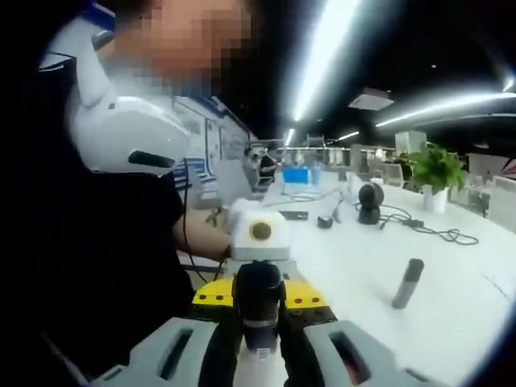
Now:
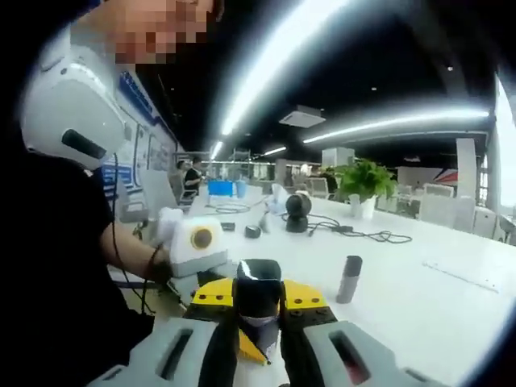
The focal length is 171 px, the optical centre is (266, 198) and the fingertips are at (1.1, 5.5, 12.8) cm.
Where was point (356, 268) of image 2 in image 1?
[416, 273]
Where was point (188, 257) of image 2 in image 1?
[247, 248]
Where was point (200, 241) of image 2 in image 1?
[258, 233]
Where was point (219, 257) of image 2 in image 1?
[277, 249]
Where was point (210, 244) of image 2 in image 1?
[270, 237]
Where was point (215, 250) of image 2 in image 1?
[274, 242]
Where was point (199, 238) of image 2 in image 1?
[257, 230]
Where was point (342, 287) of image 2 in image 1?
[399, 291]
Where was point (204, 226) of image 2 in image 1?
[262, 220]
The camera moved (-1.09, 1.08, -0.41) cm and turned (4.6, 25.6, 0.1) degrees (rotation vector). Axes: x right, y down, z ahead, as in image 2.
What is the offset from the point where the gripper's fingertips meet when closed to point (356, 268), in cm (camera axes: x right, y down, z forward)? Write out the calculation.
Same point in image 1: (416, 273)
Lens distortion: too large to triangulate
Depth by eye ≈ 21.0 cm
Right of the camera ≈ 13.3 cm
Down from the camera ≈ 10.3 cm
Offset = (right, down, depth) - fingertips = (13.3, 10.3, 21.0) - (1.1, 5.5, 12.8) = (12.2, 4.8, 8.2) cm
If I closed now, would that point be between the fingertips? no
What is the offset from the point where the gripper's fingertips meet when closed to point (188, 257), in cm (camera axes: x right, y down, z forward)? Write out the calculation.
Same point in image 1: (247, 248)
Lens distortion: too large to triangulate
Depth by eye ≈ 16.9 cm
Right of the camera ≈ -8.7 cm
Down from the camera ≈ 6.6 cm
Offset = (right, down, depth) - fingertips = (-8.7, 6.6, 16.9) - (1.1, 5.5, 12.8) = (-9.8, 1.1, 4.1) cm
If I closed now, would that point be between the fingertips? no
